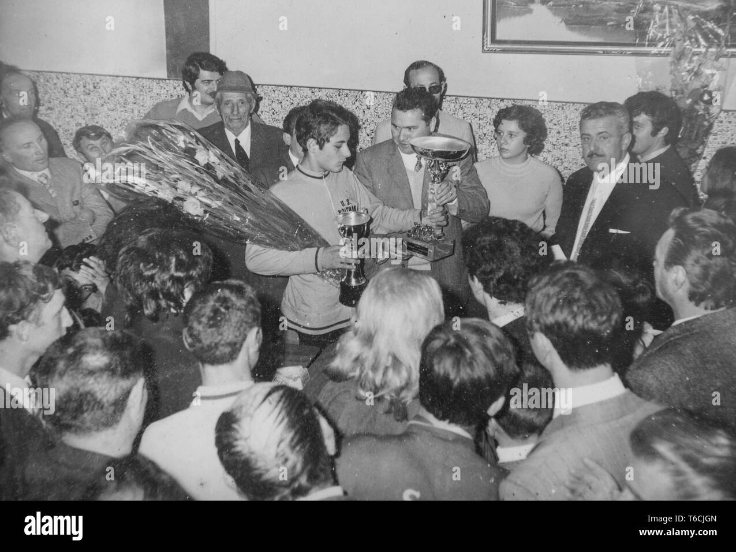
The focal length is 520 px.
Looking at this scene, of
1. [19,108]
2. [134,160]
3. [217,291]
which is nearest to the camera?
[217,291]

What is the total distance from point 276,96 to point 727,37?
6.53 ft

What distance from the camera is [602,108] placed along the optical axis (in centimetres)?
230

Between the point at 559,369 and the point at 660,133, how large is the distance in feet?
5.01

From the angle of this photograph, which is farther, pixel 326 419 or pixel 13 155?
pixel 13 155

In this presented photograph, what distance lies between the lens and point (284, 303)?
2238 millimetres

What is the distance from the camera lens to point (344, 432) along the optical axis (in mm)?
1381

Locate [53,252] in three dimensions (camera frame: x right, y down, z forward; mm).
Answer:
(-1126, -86, 1868)

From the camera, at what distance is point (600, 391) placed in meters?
1.34

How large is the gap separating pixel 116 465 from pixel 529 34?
88.7 inches

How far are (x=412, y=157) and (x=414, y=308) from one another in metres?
1.14

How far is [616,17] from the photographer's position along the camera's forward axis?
220 cm

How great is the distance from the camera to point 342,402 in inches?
56.6

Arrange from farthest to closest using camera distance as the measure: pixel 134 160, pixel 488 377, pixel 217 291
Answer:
1. pixel 134 160
2. pixel 217 291
3. pixel 488 377

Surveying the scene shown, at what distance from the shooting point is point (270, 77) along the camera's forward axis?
98.3 inches

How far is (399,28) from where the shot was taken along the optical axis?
228 cm

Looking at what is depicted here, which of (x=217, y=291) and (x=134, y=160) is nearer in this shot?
(x=217, y=291)

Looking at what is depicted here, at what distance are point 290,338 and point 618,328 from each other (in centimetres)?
124

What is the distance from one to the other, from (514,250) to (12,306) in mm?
1563

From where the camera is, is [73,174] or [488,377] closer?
[488,377]

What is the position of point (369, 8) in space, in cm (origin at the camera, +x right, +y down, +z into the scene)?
(1, -115, 224)

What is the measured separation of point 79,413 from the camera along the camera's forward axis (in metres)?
1.38

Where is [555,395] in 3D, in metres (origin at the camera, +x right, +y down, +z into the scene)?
(0.51, 0.33, 1.42)
